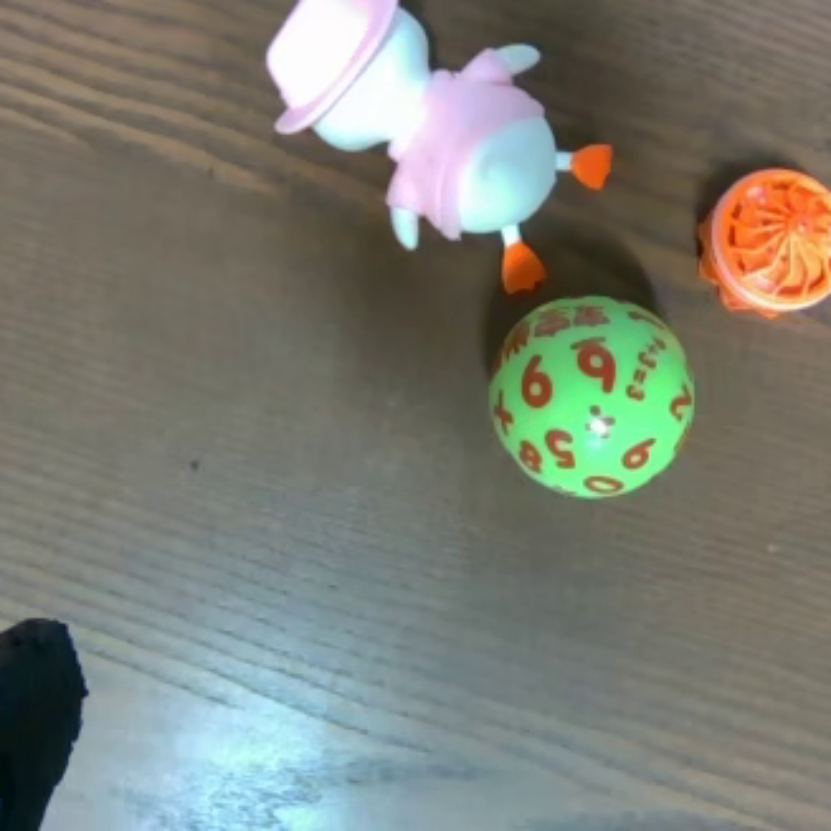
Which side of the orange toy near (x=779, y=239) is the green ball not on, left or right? Right
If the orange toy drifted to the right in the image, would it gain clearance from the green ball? Yes
